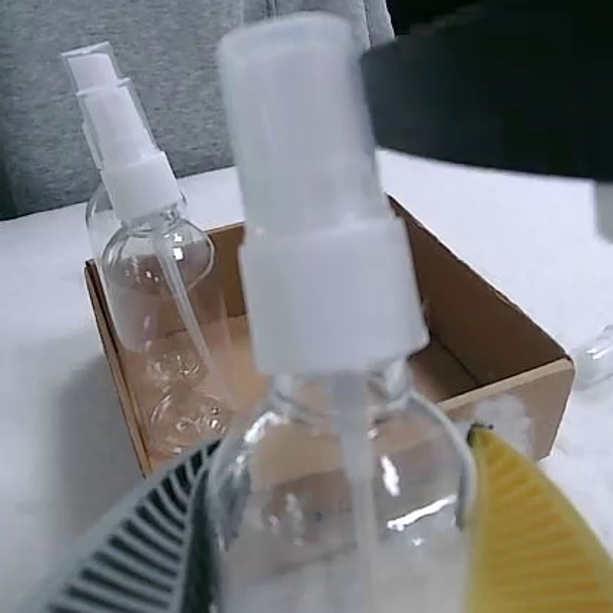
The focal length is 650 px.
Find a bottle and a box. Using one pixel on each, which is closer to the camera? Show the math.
Bottle: at (166, 305), depth ≈ 23.7 cm
Box: at (493, 368), depth ≈ 27.2 cm
Compare the depths: 23.7 < 27.2
Answer: bottle
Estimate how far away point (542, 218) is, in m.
0.418
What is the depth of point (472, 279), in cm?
28.0
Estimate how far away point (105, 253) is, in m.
0.235
